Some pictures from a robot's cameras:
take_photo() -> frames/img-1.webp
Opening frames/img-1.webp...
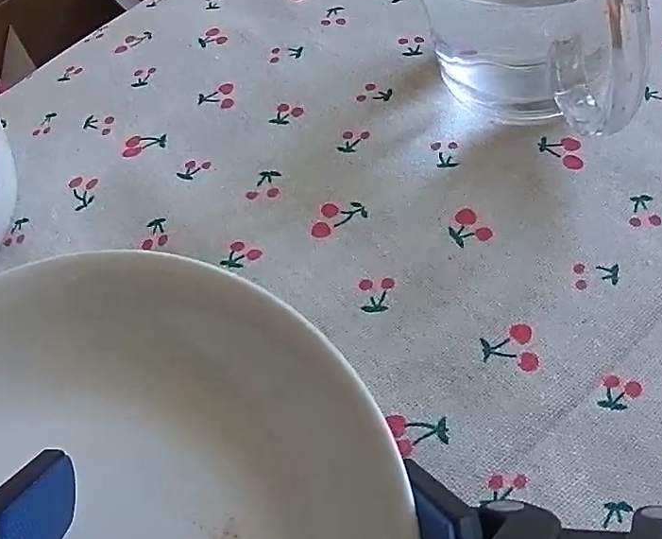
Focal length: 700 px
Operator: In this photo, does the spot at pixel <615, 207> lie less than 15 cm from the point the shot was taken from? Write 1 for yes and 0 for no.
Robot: 0
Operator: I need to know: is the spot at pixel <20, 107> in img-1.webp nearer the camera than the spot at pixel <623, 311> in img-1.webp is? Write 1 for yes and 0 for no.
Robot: 0
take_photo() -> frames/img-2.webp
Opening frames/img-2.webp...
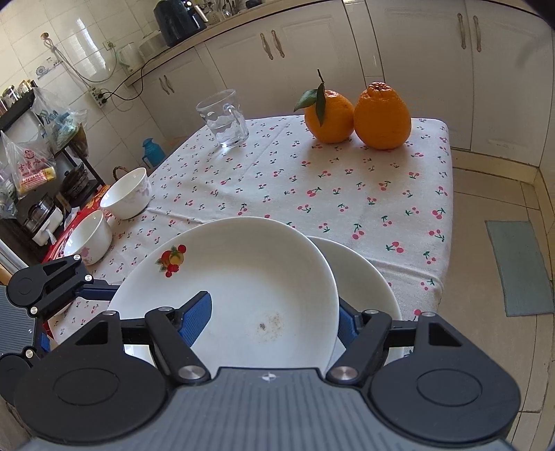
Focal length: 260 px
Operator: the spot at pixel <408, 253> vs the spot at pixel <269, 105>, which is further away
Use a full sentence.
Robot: Comparing the spot at pixel <269, 105> and the spot at pixel <408, 253>, the more distant object is the spot at pixel <269, 105>.
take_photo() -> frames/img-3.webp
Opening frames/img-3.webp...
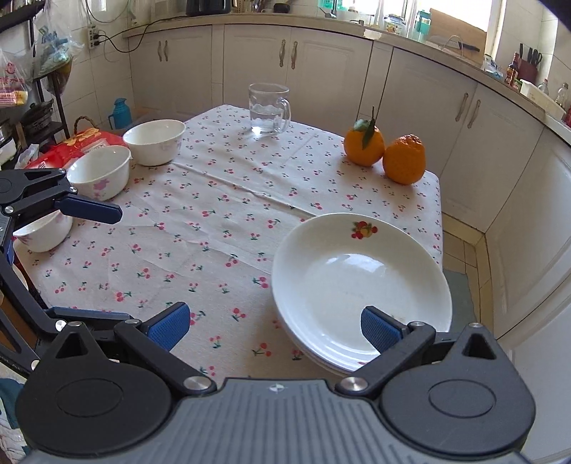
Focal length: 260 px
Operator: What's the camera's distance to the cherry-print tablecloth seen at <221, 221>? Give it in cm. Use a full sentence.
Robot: From where the picture was taken, the cherry-print tablecloth seen at <221, 221> is about 32.5 cm away.
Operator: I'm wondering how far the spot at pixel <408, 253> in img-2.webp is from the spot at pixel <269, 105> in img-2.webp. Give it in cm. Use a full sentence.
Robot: The estimated distance from the spot at pixel <408, 253> in img-2.webp to the spot at pixel <269, 105> in img-2.webp is 123.3 cm.
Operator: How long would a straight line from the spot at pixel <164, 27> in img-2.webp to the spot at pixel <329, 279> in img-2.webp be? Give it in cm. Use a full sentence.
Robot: The Euclidean distance from the spot at pixel <164, 27> in img-2.webp to the spot at pixel <329, 279> in img-2.webp measures 161.4 cm.
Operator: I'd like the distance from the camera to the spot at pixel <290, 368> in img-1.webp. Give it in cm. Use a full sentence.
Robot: The camera depth at the spot at pixel <290, 368> in img-1.webp is 14.8 cm.
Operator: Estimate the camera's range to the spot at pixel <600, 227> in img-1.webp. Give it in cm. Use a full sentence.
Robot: The spot at pixel <600, 227> in img-1.webp sits 19.7 cm from the camera.
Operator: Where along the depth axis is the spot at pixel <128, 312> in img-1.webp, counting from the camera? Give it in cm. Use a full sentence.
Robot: The spot at pixel <128, 312> in img-1.webp lies at roughly 16.1 cm from the camera.
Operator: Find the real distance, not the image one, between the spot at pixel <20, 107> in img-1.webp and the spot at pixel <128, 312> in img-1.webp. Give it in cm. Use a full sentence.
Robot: The spot at pixel <20, 107> in img-1.webp and the spot at pixel <128, 312> in img-1.webp sit about 18.4 cm from each other.
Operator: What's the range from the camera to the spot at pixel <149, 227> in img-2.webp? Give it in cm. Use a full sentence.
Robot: The spot at pixel <149, 227> in img-2.webp is at a depth of 38.8 cm.
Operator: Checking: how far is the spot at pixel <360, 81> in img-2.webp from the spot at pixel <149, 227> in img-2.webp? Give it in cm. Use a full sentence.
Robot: The actual distance between the spot at pixel <360, 81> in img-2.webp and the spot at pixel <149, 227> in img-2.webp is close to 98.3 cm.
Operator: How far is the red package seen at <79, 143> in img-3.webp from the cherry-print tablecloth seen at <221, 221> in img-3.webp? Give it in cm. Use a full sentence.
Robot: The 3D distance between the red package seen at <79, 143> in img-3.webp and the cherry-print tablecloth seen at <221, 221> in img-3.webp comes to 54.6 cm.
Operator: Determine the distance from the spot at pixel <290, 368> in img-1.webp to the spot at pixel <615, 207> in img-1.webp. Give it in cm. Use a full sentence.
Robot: The straight-line distance between the spot at pixel <290, 368> in img-1.webp and the spot at pixel <615, 207> in img-1.webp is 11.5 cm.
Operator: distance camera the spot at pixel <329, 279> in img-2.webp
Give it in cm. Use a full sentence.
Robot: The camera depth at the spot at pixel <329, 279> in img-2.webp is 12.7 cm.
